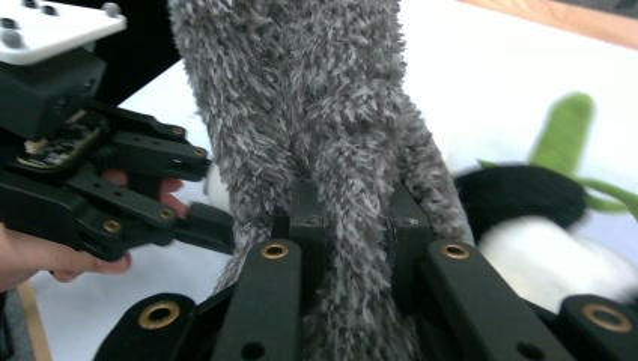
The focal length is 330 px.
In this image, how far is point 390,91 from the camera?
0.088 metres

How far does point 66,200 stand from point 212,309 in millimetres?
108

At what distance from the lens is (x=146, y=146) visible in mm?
177

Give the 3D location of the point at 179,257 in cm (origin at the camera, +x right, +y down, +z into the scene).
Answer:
(-11.6, 6.5, 27.2)

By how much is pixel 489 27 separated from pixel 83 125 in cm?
35.4

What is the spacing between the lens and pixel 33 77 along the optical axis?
0.126 metres

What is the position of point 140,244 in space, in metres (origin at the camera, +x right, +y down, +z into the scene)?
(-0.082, 0.030, 0.150)

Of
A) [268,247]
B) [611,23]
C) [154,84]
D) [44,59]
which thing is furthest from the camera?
[154,84]

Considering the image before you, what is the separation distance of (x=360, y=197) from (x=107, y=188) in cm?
12.5

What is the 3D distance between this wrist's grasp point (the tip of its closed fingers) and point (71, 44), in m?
0.125

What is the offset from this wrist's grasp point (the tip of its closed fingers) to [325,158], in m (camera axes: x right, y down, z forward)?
(-0.007, -0.012, -0.024)

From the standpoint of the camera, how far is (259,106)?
9.8 centimetres

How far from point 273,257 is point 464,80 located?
0.289m

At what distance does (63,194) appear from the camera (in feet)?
0.442

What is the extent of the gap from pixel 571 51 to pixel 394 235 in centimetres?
31.7

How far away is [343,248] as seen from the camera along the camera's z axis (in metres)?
0.077

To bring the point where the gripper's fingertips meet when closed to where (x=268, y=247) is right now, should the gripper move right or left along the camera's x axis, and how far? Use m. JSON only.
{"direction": "left", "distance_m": 0.020}

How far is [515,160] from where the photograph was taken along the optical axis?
0.244 m

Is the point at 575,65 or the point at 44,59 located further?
the point at 575,65

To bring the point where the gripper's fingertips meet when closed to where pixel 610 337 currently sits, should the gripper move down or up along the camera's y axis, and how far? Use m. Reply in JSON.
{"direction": "down", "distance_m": 0.018}

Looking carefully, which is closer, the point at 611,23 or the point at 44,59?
the point at 44,59

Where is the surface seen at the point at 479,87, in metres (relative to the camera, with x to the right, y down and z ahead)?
(0.142, -0.081, 0.287)

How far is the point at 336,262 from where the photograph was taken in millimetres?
78

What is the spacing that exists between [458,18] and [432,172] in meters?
0.318

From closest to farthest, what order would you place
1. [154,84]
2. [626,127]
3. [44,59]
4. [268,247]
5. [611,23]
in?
[268,247] < [44,59] < [626,127] < [611,23] < [154,84]

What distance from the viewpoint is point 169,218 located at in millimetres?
147

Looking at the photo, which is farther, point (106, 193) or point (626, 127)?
point (626, 127)
